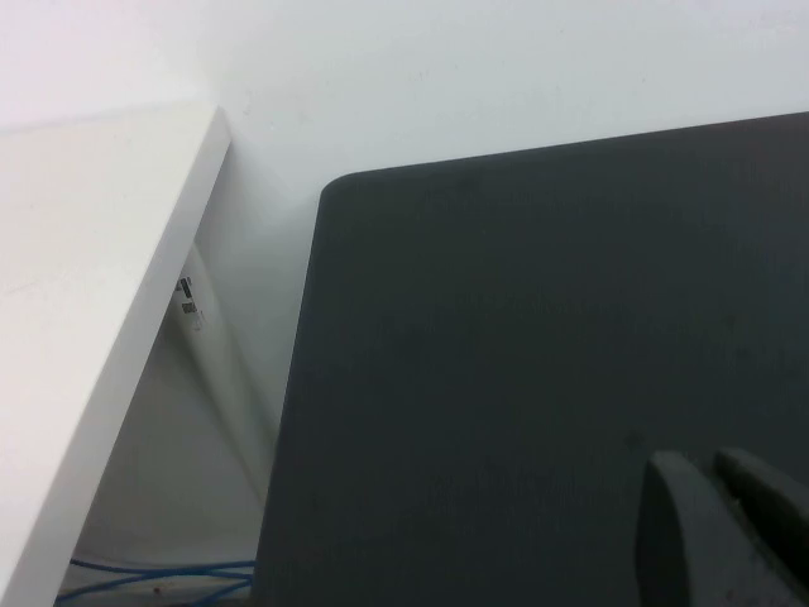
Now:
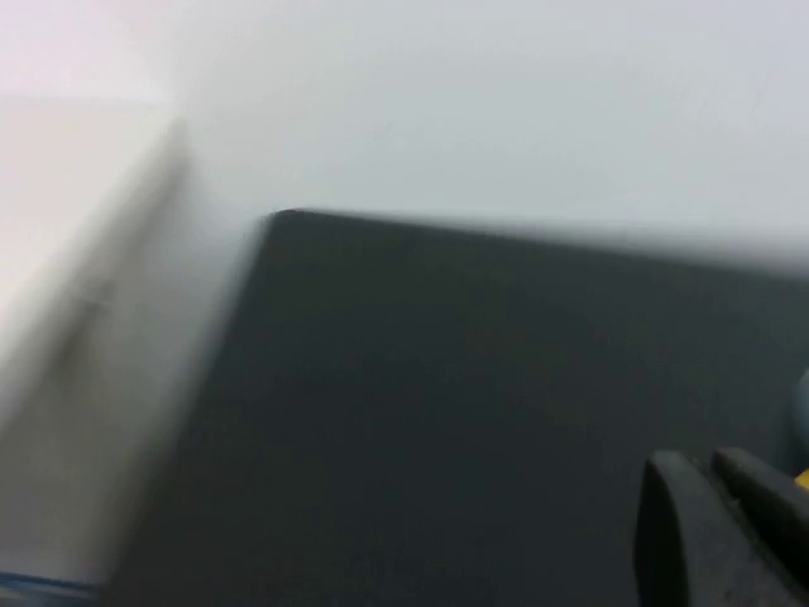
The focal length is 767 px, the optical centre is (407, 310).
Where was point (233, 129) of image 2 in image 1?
[270, 107]
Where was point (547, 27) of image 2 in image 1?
out of view
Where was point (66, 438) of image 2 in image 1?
[184, 431]
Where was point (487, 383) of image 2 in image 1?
[568, 308]
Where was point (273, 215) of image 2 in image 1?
[327, 183]
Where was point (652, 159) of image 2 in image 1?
[704, 39]
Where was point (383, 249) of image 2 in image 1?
[441, 194]
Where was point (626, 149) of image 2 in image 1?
[674, 34]
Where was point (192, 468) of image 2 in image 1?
[296, 443]
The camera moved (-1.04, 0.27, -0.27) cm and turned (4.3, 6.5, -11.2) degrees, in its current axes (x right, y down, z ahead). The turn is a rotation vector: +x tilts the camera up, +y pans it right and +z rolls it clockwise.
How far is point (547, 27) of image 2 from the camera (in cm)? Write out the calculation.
In image 1: out of view, so can't triangulate
Depth: about 54.4 cm
